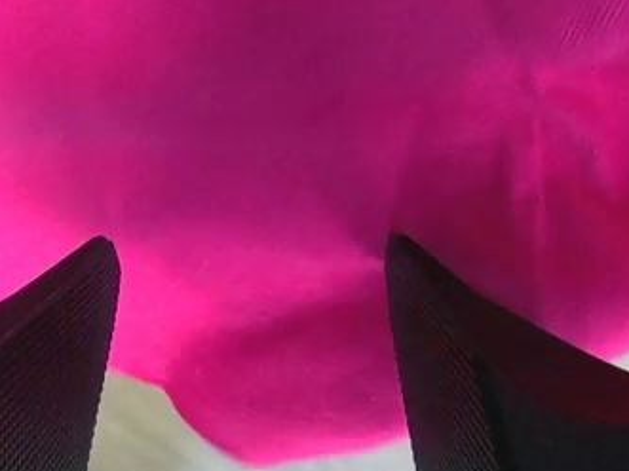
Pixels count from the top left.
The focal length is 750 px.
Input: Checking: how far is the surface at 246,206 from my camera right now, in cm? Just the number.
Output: 15.1
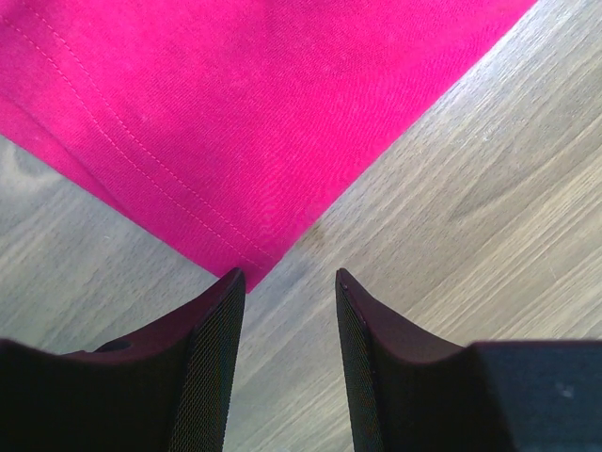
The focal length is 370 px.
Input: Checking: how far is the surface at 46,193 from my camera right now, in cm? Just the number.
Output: 13.6
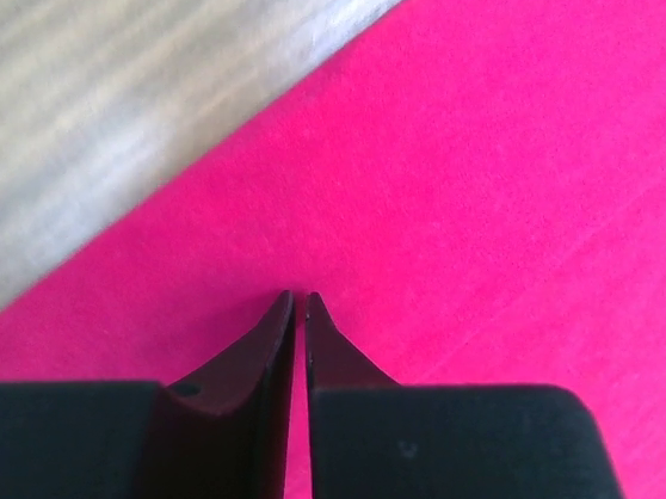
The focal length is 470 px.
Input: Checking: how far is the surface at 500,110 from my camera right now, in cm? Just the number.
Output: 16.0
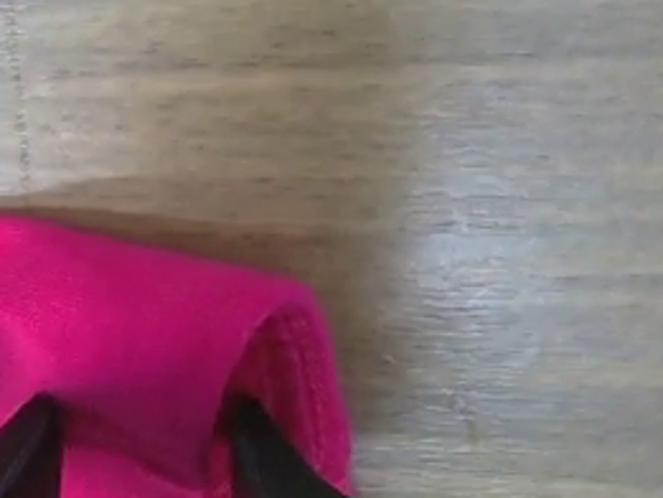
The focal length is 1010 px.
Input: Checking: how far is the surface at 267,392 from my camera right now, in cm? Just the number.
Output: 14.6
